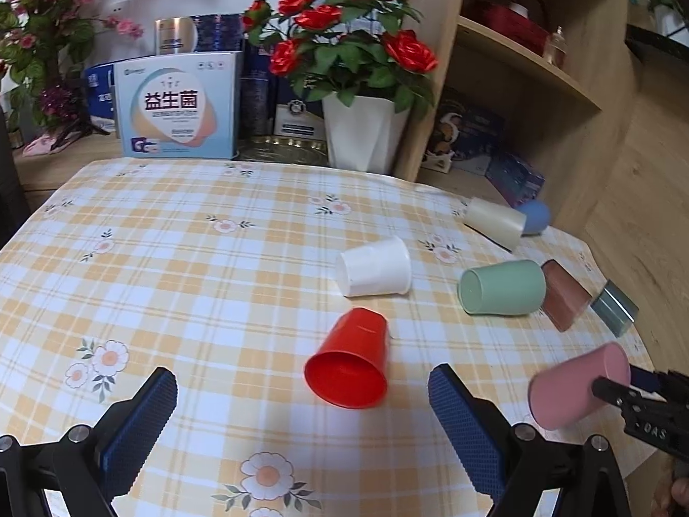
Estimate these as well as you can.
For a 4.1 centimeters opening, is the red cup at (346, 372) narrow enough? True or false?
false
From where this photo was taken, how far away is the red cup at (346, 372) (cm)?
25.7
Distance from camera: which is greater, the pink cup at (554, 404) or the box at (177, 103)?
box
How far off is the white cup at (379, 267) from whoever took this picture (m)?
0.304
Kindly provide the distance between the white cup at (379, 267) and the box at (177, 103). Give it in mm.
534
